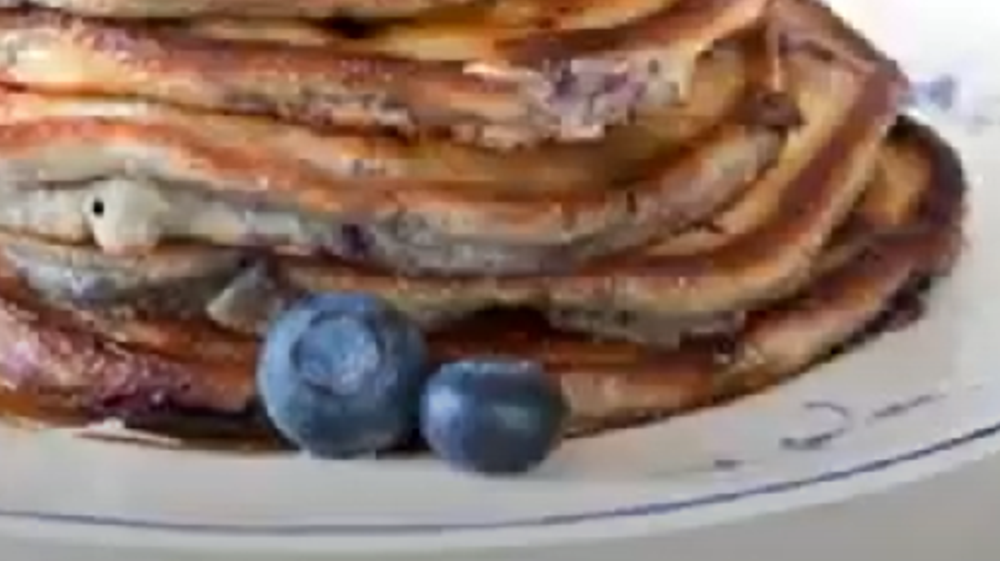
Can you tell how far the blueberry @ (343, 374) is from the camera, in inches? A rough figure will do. About 21 inches
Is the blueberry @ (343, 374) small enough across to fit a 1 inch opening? Yes
